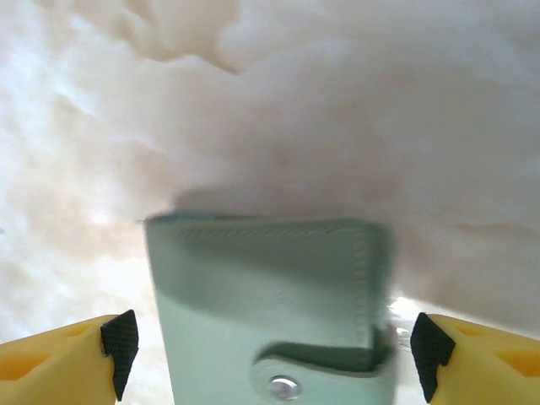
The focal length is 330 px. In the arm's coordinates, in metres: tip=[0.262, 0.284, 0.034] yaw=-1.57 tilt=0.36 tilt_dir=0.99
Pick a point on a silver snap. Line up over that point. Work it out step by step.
Silver snap: at (285, 388)
Where the gripper would land: (273, 330)
Offset right in the picture ≈ 0.004 m
Offset up in the picture ≈ -0.019 m
Picture right, in the arm's axes = (cos(yaw), sin(yaw)) = (cos(-1.57), sin(-1.57)) = (0.001, -1.000)
Picture up, in the arm's axes = (-sin(yaw), cos(yaw)) = (1.000, 0.001)
Move = offset right × picture right + offset up × picture up = 0.004 × (0.001, -1.000) + (-0.019) × (1.000, 0.001) = (-0.019, -0.004) m
Goal = tip + move = (0.262, 0.284) + (-0.019, -0.004) = (0.243, 0.280) m
Length of the move = √((-0.019)² + (-0.004)²) = 0.019 m
Already lined up (within 0.02 m)? 0.019 < 0.02, so yes
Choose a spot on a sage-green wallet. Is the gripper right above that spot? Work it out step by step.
Sage-green wallet: at (272, 303)
Where the gripper would land: (273, 330)
Offset right in the picture ≈ 0.000 m
Offset up in the picture ≈ 0.008 m
Picture right, in the arm's axes = (cos(yaw), sin(yaw)) = (cos(-1.57), sin(-1.57)) = (0.001, -1.000)
Picture up, in the arm's axes = (-sin(yaw), cos(yaw)) = (1.000, 0.001)
Move = offset right × picture right + offset up × picture up = 0.000 × (0.001, -1.000) + 0.008 × (1.000, 0.001) = (0.008, 0.000) m
Goal = tip + move = (0.262, 0.284) + (0.008, 0.000) = (0.270, 0.284) m
Length of the move = √(0.008² + 0.000²) = 0.008 m
Lined up (within 0.02 m)? 0.008 < 0.02, so yes
